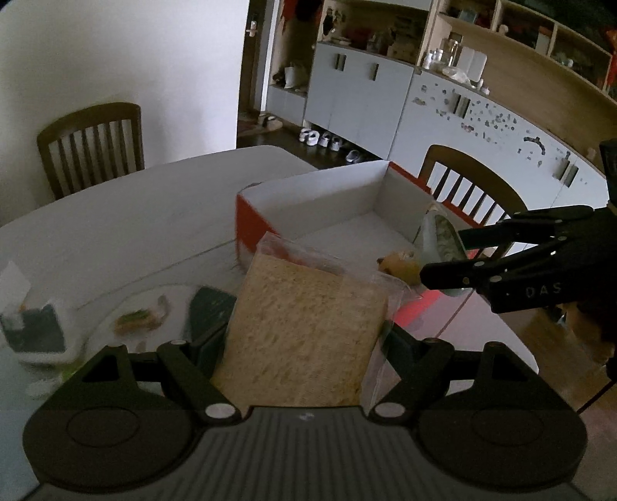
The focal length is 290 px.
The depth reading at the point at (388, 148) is 78.6 inches.
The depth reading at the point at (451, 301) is 15.2 inches.
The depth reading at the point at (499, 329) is 14.2 inches.
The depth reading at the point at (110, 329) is 10.6 inches.
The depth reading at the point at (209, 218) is 17.1 inches.
